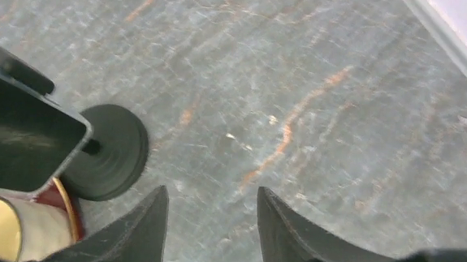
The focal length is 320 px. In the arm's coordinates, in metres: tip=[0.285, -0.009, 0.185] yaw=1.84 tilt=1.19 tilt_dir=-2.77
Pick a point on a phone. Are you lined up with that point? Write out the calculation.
Phone: pixel (19, 140)
Going straight down, the gripper lands at: (257, 223)
Offset right in the image ≈ -0.130 m
Offset up in the image ≈ 0.042 m
Image right, in the arm's axes = (cos(yaw), sin(yaw)) = (cos(1.84), sin(1.84)) = (-0.266, 0.964)
Image up, in the arm's axes = (-sin(yaw), cos(yaw)) = (-0.964, -0.266)
Move = offset right · image right + offset up · image up = -0.130 · (-0.266, 0.964) + 0.042 · (-0.964, -0.266) = (-0.006, -0.136) m
Target = tip + move = (0.285, -0.009) + (-0.006, -0.136) = (0.279, -0.145) m
Length of the move = √((-0.006)² + (-0.136)²) = 0.136 m
Lined up (within 0.02 m)? 0.136 ≥ 0.02, so no
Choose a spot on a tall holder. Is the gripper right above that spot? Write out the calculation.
Tall holder: pixel (110, 163)
Going straight down, the gripper lands at: (257, 223)
Offset right in the image ≈ -0.157 m
Offset up in the image ≈ 0.067 m
Image right, in the arm's axes = (cos(yaw), sin(yaw)) = (cos(1.84), sin(1.84)) = (-0.266, 0.964)
Image up, in the arm's axes = (-sin(yaw), cos(yaw)) = (-0.964, -0.266)
Move = offset right · image right + offset up · image up = -0.157 · (-0.266, 0.964) + 0.067 · (-0.964, -0.266) = (-0.023, -0.169) m
Target = tip + move = (0.285, -0.009) + (-0.023, -0.169) = (0.262, -0.178) m
Length of the move = √((-0.023)² + (-0.169)²) = 0.171 m
Lined up (within 0.02 m)? 0.171 ≥ 0.02, so no
